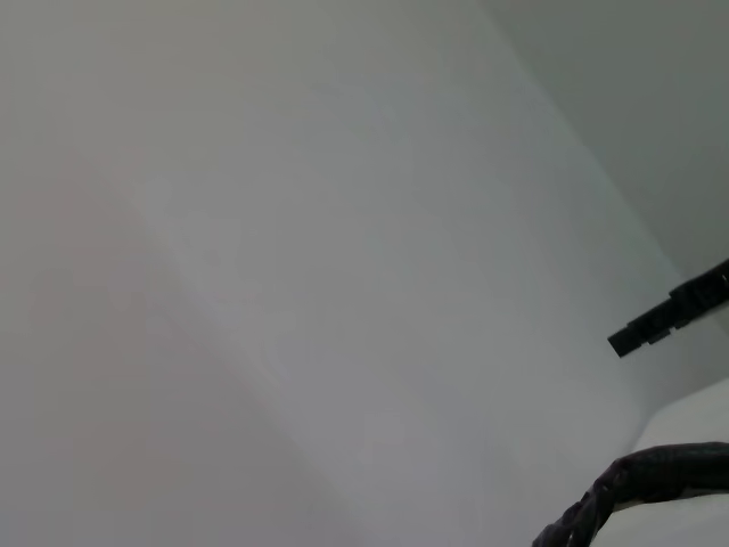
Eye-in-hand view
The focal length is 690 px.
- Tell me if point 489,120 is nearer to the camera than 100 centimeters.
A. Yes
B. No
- A
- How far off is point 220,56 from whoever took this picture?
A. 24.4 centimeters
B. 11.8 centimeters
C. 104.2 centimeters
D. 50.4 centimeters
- D
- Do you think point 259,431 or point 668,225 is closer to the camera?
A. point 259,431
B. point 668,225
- A
